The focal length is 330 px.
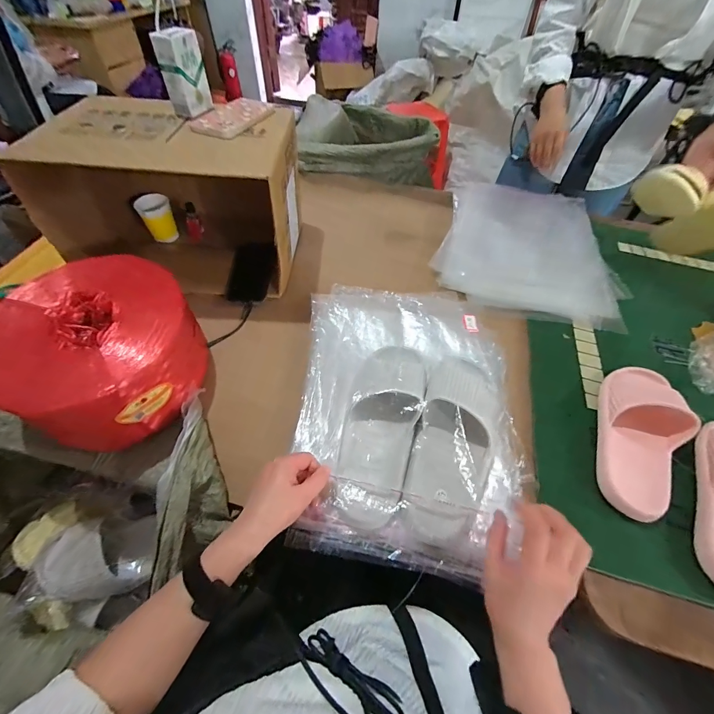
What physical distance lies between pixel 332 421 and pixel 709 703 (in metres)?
1.246

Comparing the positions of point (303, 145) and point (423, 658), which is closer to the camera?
point (423, 658)

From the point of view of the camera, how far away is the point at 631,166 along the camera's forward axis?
97.1 cm

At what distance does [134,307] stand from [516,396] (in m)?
0.621

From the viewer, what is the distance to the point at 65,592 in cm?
51.0

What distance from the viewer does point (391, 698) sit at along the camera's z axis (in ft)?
1.210

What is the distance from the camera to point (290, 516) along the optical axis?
1.283ft

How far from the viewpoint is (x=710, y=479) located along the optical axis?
0.462 metres

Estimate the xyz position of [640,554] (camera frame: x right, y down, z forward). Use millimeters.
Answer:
(364, 253, 425)

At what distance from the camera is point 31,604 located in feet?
1.678

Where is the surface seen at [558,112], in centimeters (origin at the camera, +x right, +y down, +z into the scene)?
(49.7, -60.4, 81.9)

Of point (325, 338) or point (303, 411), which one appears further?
point (325, 338)

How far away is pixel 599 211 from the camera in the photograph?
3.501ft

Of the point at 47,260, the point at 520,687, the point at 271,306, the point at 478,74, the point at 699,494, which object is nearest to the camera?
the point at 520,687

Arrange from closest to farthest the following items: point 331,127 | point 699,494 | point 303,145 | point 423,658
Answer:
point 423,658 < point 699,494 < point 303,145 < point 331,127

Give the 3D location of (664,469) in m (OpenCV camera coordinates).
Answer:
(0.432, 0.159, 0.466)

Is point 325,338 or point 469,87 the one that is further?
point 469,87

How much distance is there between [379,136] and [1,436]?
4.716ft

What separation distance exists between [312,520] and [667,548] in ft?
1.499

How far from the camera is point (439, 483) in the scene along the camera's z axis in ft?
1.471

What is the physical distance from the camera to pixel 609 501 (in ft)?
1.473

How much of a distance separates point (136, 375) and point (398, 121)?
130.0cm

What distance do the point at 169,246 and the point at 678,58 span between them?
1.279 metres
